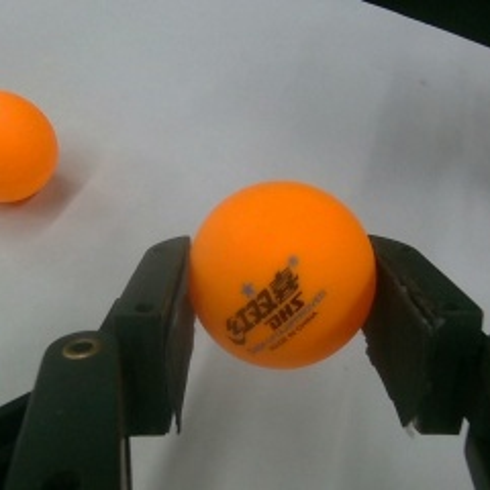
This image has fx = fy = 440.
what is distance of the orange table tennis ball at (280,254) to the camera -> ~7 cm
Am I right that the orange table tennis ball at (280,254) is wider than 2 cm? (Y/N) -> Y
